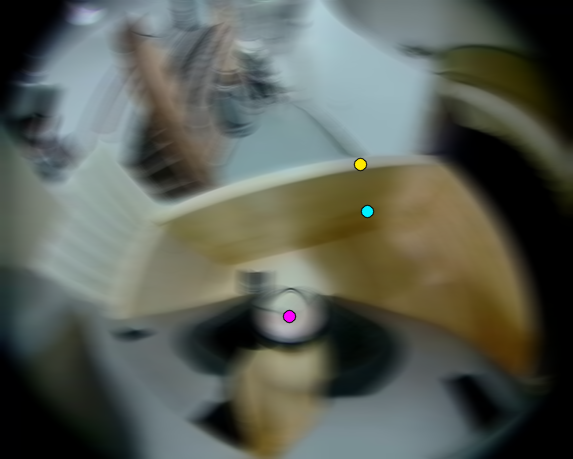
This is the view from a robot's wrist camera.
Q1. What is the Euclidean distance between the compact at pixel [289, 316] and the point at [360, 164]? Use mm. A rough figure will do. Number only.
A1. 123

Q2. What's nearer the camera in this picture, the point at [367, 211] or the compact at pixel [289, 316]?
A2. compact at pixel [289, 316]

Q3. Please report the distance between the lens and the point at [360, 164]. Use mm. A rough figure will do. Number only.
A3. 85

